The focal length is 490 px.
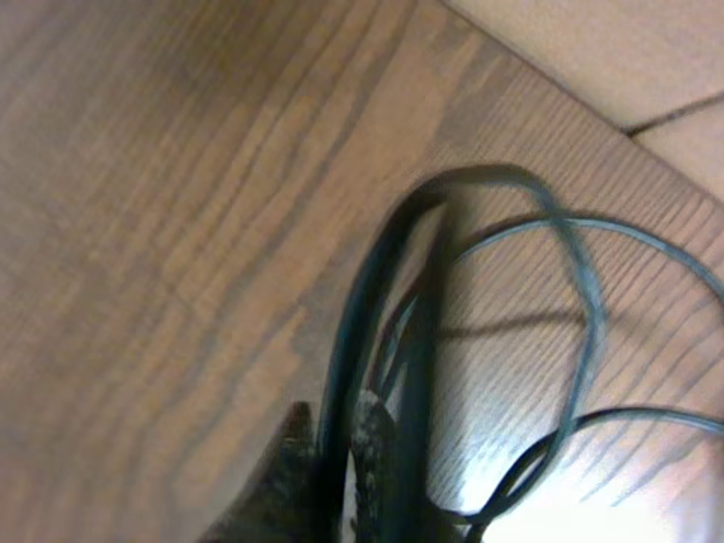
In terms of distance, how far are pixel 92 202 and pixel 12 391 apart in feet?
0.354

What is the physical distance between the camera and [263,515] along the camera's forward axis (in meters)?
0.056

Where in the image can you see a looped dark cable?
(374, 302)

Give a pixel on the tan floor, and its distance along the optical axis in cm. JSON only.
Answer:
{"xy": [691, 61], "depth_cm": 17.3}

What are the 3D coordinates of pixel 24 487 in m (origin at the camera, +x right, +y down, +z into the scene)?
(-0.177, 0.114, 0.243)

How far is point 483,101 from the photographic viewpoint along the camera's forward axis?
9.30 inches

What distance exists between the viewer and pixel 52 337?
0.787ft

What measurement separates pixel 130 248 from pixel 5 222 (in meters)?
0.069

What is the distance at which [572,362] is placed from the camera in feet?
0.794

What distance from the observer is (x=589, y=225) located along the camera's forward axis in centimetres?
23.9

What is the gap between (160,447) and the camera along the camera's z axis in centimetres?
24.3

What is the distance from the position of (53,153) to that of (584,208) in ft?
0.864

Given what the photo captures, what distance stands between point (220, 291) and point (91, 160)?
0.094m

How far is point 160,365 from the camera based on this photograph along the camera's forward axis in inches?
9.48

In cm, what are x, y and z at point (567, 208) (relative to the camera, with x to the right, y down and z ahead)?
(9.7, -3.0, 23.9)

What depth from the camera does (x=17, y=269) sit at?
0.783 ft
